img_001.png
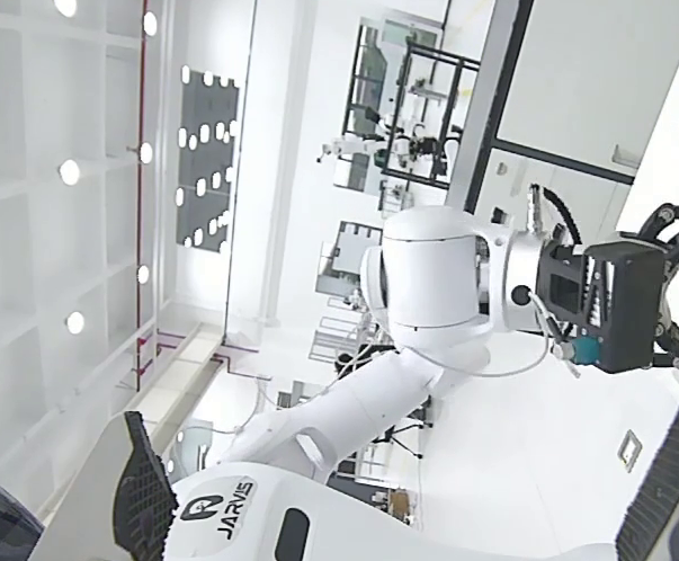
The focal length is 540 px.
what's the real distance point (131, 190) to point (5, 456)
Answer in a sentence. Going straight from point (131, 190) to point (5, 456) covers 2.96 m.
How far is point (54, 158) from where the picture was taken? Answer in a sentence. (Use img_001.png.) Along the camera's viewing axis, point (54, 158) is 5.26 m out.
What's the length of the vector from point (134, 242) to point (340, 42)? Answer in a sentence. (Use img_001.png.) Measured point to point, point (134, 242) and point (340, 42) are 3.08 m apart.
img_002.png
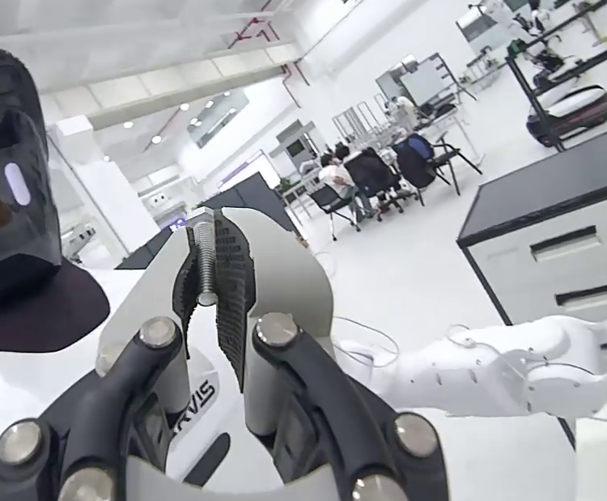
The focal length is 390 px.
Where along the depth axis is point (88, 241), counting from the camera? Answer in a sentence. The z-distance from the camera to point (88, 241) is 4.66 m.
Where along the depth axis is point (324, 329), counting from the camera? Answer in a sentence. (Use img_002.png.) The distance from the camera to point (324, 329) is 0.10 m.
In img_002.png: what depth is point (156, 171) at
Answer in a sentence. The distance between the lens and point (156, 171) is 6.18 m.
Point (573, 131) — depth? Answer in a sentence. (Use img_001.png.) Measured from the camera, point (573, 131) is 1.04 m away.
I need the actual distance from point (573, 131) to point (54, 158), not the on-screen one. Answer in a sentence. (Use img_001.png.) Point (573, 131) and point (54, 158) sit about 5.15 m from each other.
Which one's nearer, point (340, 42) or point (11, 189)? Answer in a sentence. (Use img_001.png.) Of the two, point (340, 42) and point (11, 189), the one nearest the camera is point (11, 189).
